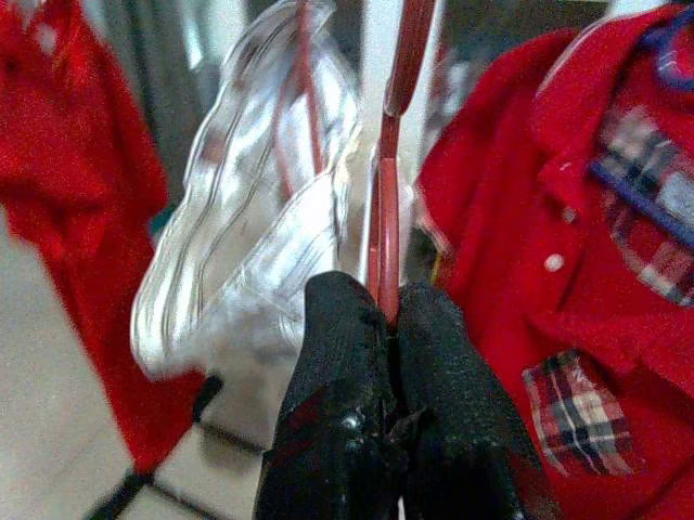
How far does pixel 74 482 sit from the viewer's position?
0.851 metres

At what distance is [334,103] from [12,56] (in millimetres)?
244

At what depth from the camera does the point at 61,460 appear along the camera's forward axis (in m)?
0.884

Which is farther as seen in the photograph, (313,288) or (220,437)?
(220,437)

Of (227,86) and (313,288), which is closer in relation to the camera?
(313,288)

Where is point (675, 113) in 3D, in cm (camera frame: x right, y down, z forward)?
(18.8, -8.3, 25.1)

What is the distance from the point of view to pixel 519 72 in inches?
13.44

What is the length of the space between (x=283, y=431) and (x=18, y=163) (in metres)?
0.356

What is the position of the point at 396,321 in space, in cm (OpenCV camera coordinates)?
(0.9, 1.3, 8.4)

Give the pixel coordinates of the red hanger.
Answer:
(386,233)

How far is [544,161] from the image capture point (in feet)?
1.039

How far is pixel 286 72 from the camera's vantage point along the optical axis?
331mm

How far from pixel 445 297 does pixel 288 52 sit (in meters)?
0.294

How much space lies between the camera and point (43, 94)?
357 mm

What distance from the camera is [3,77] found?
1.065ft

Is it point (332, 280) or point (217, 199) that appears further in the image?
point (217, 199)

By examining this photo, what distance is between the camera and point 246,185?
36.9 cm

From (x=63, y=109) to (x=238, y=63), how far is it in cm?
16.5
